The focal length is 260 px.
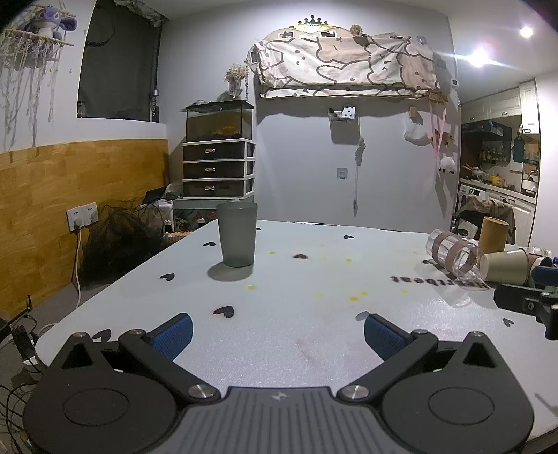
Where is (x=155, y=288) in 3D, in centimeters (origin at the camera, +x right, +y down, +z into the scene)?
(-20.5, 5.5, 39.7)

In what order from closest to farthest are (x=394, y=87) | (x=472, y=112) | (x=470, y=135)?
1. (x=394, y=87)
2. (x=472, y=112)
3. (x=470, y=135)

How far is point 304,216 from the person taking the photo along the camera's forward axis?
1.399 m

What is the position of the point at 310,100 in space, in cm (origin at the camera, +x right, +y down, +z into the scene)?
(16.4, -79.5, 116.6)

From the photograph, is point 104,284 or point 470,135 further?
point 470,135

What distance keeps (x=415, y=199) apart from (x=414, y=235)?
0.677 metres

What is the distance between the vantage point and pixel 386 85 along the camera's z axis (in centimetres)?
102.8

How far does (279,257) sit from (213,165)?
0.828 m

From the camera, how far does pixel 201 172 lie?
1186 millimetres

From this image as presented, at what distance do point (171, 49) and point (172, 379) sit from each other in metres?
1.842

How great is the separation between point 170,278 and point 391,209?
120.1cm

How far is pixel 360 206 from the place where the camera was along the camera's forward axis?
1.322 metres

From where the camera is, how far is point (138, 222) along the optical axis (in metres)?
0.888

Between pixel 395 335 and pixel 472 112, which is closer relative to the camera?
pixel 395 335

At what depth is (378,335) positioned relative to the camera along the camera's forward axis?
11.9cm

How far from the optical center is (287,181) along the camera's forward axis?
1.358 m

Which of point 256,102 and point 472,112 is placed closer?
point 256,102

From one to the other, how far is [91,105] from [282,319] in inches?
48.67

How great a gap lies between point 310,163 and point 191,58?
988mm

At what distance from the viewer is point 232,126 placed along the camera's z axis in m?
1.124

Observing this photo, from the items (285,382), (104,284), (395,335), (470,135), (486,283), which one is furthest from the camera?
(470,135)

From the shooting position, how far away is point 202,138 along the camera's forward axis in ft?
3.770

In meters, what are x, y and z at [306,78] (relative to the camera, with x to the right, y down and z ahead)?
(0.140, -0.890, 1.094)
